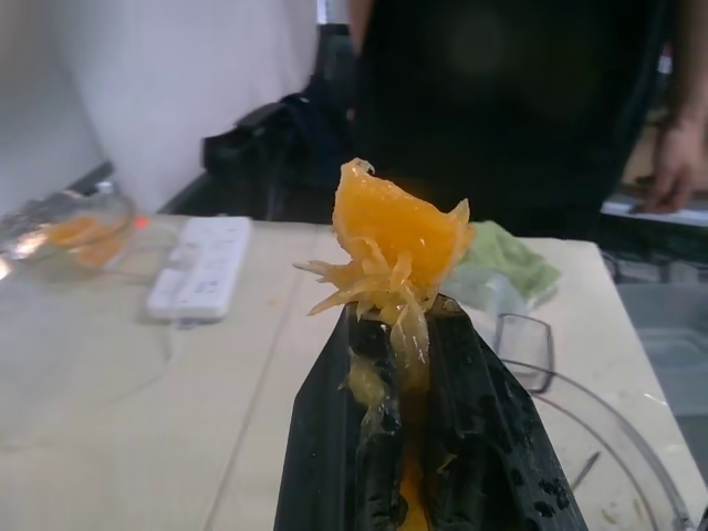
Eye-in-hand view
When the orange segment @ x=393, y=238 and point x=591, y=474 are compared by camera distance, the farther is point x=591, y=474.
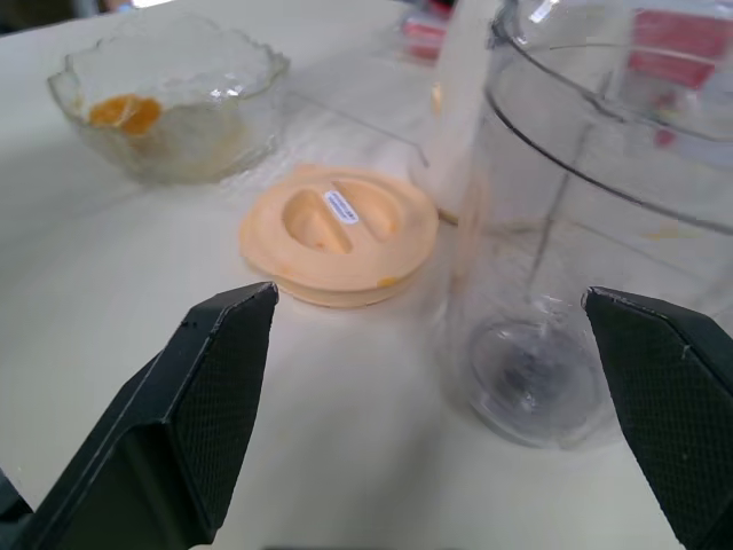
When point x=346, y=147 and point x=152, y=139 are compared by camera distance, the farther is point x=346, y=147.
